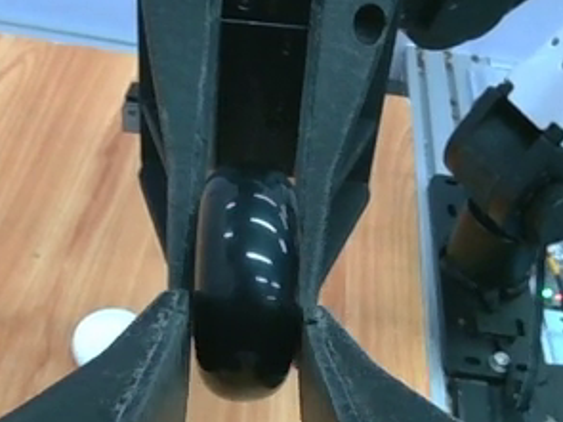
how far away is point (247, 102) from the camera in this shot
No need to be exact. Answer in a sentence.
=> It's roughly 21 centimetres from the lens.
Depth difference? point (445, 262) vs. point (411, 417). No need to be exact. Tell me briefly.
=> About 47 centimetres.
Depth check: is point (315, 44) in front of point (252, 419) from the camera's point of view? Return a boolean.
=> True
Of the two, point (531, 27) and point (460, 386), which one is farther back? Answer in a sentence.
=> That's point (531, 27).
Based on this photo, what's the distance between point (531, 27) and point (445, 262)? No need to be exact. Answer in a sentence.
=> I'd say 34 centimetres.
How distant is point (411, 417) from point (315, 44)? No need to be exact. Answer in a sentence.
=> I get 11 centimetres.
